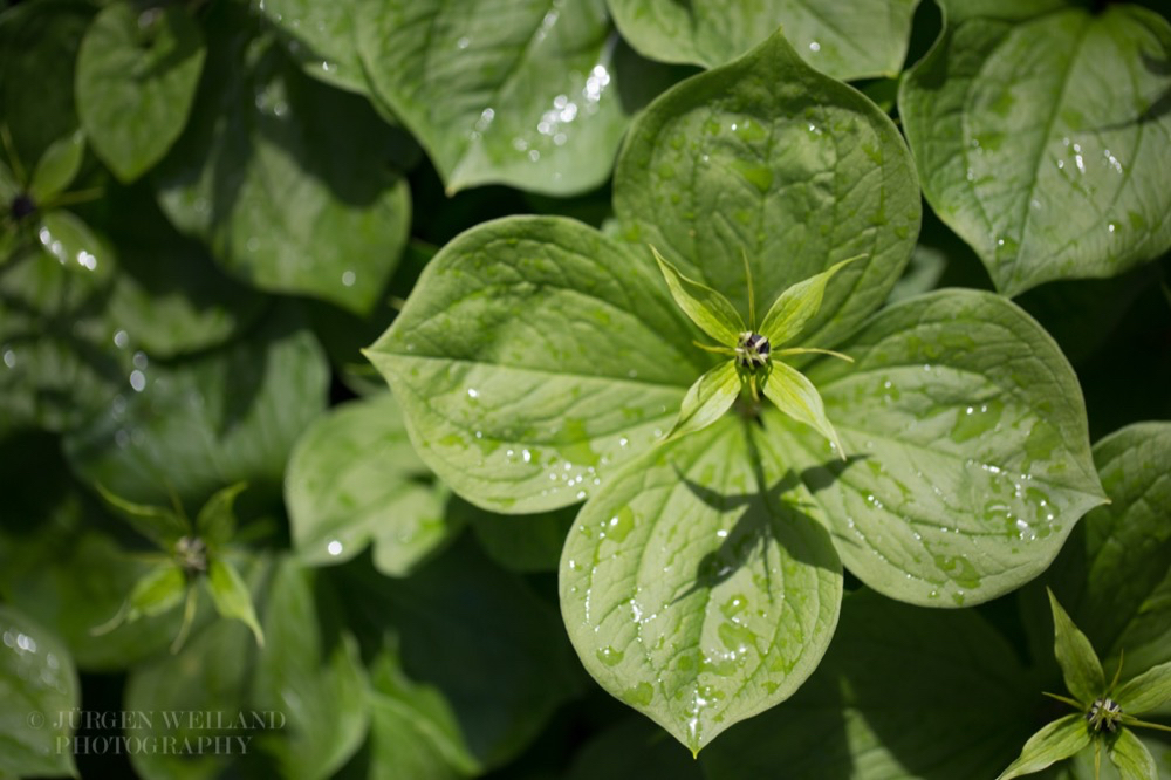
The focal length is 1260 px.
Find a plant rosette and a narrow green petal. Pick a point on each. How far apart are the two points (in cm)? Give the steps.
Plant rosette: at (754, 479), depth ≈ 28.8 cm
Narrow green petal: at (1075, 657), depth ≈ 27.5 cm
Gap in the image plane ≈ 7.8 cm
Depth gap = 28.8 - 27.5 = 1.3 cm
Distance = √(gap in the image plane² + depth gap²) = √(7.8² + 1.3²) = 7.9 cm
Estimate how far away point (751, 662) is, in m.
0.269
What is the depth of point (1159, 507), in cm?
28.7
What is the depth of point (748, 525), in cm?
28.4
